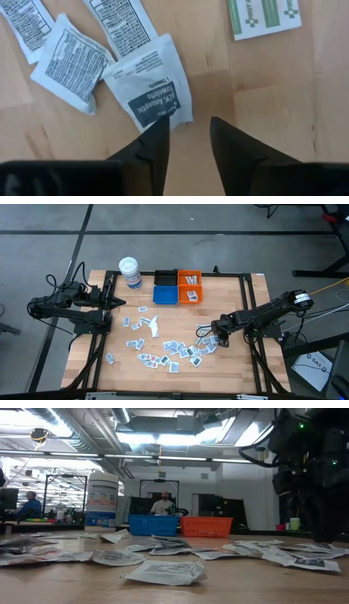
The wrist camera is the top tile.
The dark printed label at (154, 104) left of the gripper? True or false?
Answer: true
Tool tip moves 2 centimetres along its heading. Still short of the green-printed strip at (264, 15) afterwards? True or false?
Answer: false
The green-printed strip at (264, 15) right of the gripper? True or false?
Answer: true
